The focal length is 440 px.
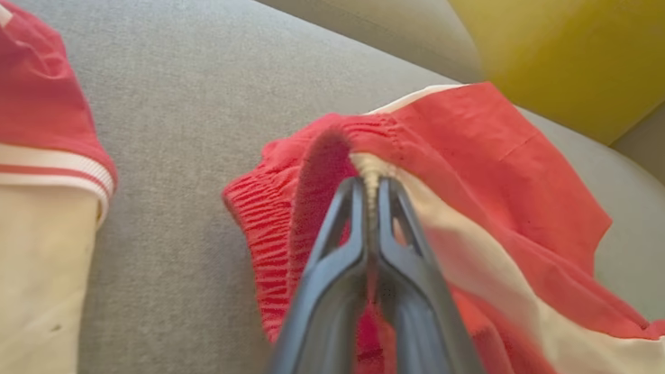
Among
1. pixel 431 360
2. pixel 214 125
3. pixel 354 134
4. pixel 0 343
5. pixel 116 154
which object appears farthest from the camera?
pixel 214 125

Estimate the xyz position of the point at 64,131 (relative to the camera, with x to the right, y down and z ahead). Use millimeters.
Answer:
(-97, -21, 165)

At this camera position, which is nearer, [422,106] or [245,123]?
[245,123]

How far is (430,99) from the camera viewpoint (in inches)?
11.82

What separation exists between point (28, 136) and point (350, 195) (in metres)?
0.12

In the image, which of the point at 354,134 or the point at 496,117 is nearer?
the point at 354,134

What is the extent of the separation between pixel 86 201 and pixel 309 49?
228mm

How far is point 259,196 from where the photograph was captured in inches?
6.79

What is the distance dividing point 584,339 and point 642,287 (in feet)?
0.60

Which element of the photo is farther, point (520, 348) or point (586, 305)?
point (586, 305)

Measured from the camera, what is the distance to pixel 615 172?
54.0 centimetres

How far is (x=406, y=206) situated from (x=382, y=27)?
1.832 feet

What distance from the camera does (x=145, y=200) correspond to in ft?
0.60

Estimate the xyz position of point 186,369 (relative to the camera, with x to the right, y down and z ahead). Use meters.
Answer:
(-0.048, 0.060, 0.153)

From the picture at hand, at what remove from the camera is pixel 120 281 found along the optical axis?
0.523 feet

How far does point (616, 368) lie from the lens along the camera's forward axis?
0.22 meters

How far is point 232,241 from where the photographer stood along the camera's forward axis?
19.0 centimetres

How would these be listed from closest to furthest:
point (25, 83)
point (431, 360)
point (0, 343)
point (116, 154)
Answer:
point (431, 360) → point (0, 343) → point (25, 83) → point (116, 154)

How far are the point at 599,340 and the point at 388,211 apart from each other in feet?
0.66

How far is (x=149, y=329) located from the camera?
0.15m

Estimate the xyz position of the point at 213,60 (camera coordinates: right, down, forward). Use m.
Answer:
(-0.071, -0.076, 0.266)

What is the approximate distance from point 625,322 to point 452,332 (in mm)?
241

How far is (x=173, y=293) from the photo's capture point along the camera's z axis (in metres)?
0.17
